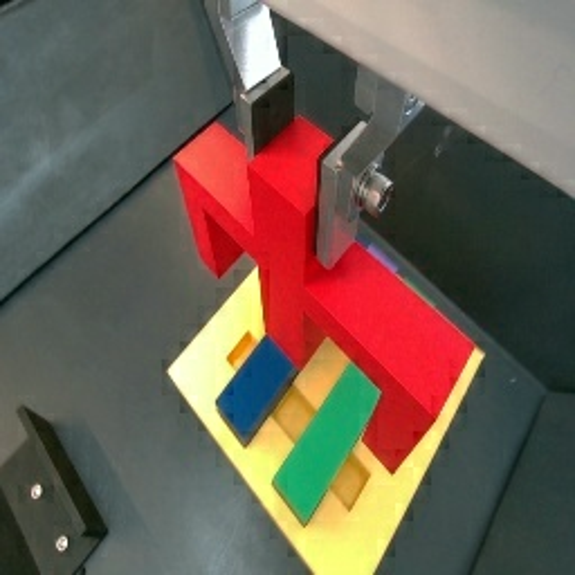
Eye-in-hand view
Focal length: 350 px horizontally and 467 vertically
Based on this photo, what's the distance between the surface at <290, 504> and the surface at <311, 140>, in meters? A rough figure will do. 0.23
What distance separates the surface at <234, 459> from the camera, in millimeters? 320
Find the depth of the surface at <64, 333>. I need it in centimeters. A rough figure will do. 42
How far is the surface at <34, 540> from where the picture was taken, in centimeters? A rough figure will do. 34
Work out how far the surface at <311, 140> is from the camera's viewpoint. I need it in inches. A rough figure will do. 6
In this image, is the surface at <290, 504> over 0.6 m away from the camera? no
